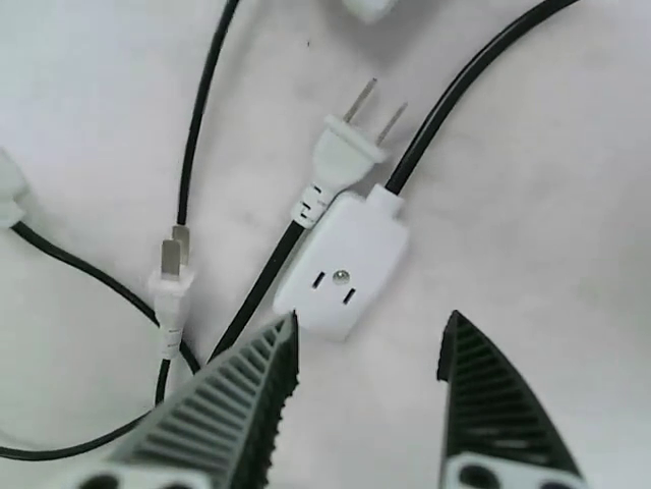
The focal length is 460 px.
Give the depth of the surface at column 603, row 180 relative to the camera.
16.1 cm
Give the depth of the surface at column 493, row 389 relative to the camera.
9.6 cm
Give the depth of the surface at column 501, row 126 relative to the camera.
15.7 cm
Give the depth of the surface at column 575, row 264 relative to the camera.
17.2 cm
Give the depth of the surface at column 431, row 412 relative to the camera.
20.0 cm
